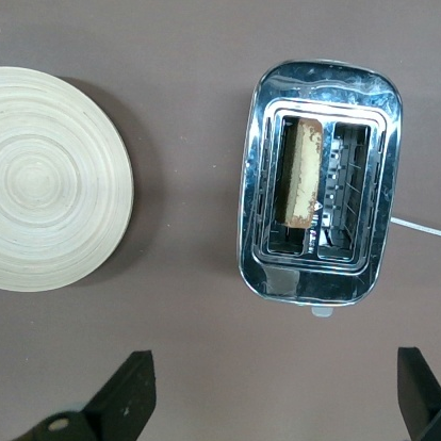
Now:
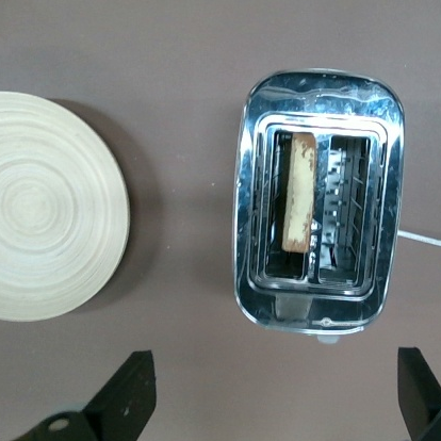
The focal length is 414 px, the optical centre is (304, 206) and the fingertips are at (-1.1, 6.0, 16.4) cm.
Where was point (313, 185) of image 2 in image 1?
[319, 166]
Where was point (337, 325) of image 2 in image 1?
[332, 299]
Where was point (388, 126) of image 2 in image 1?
[387, 116]
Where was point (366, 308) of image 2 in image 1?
[361, 283]
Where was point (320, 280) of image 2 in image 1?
[319, 256]
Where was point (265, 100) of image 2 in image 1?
[275, 87]
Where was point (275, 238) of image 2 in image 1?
[276, 217]
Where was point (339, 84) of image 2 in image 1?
[344, 75]
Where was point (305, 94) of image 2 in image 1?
[312, 83]
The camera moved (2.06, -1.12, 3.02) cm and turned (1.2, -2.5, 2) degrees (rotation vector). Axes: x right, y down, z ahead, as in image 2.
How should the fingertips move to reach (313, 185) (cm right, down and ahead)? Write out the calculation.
Match in image 1: (319, 166)
Lens distortion: small
With the camera's turn undone = (319, 166) rotated by (-1.2, 2.5, -2) degrees = (336, 174)
Shift in x = 336 - 313 = 23 px
Pixels from centre = 336 - 304 = 32 px
Depth = (focal length × move right - pixels from centre × move ahead) / shift = (414 × 2.06 - 32 × 3.02) / 23 = (852.84 - 96.64) / 23 = 756.2 / 23 = 32.9 cm
Right of the camera = (x - centre x) × depth / focal length = (313 - 304) × 32.9 / 414 = 0.7 cm
Down from the camera = (y - centre y) × depth / focal length = (185 - 206) × 32.9 / 414 = -1.7 cm
From the fingertips = (right, down, depth) - fingertips = (0.7, -1.7, 32.9) - (-1.1, 6.0, 16.4) = (1.8, -7.7, 16.5) cm
Between the fingers? no
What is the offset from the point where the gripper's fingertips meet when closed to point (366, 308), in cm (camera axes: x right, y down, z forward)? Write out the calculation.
Match in image 1: (361, 283)
Lens distortion: small
With the camera's turn undone = (361, 283) rotated by (-1.2, 2.5, -2) degrees = (383, 290)
Shift in y = 290 - 308 = -18 px
Pixels from centre = 290 - 206 = 84 px
Depth = (focal length × move down - pixels from centre × move ahead) / shift = (414 × (-1.12) - 84 × 3.02) / (-18) = (-463.68 - 253.68) / (-18) = -717.36 / (-18) = 39.9 cm
Right of the camera = (x - centre x) × depth / focal length = (366 - 304) × 39.9 / 414 = 6.0 cm
Down from the camera = (y - centre y) × depth / focal length = (308 - 206) × 39.9 / 414 = 9.8 cm
From the fingertips = (right, down, depth) - fingertips = (6.0, 9.8, 39.9) - (-1.1, 6.0, 16.4) = (7.1, 3.8, 23.5) cm
Between the fingers? no
